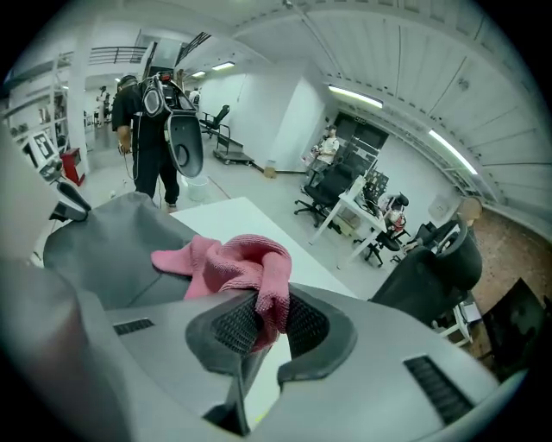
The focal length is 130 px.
Work out whether point (392, 246) or point (259, 97) is the more distant one. Point (259, 97)
Work out whether point (373, 194) or point (354, 237) is the more distant one. Point (354, 237)
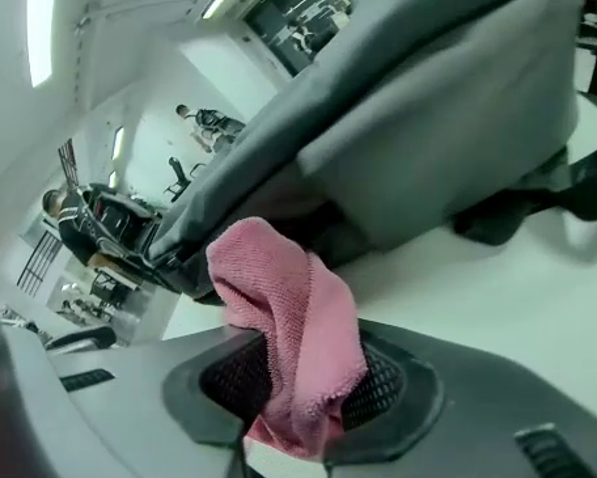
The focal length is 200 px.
Work out whether point (449, 308) or point (132, 151) is the more distant one. Point (132, 151)
Work out whether point (177, 81) or point (240, 195) is the more distant one. Point (177, 81)
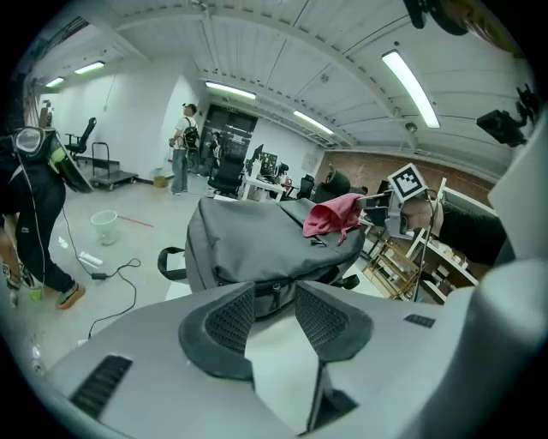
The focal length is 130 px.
Work out whether point (286, 320) or point (329, 248) is the more distant one. Point (329, 248)
Work out whether point (378, 182) or point (348, 109) is the more distant one. Point (378, 182)
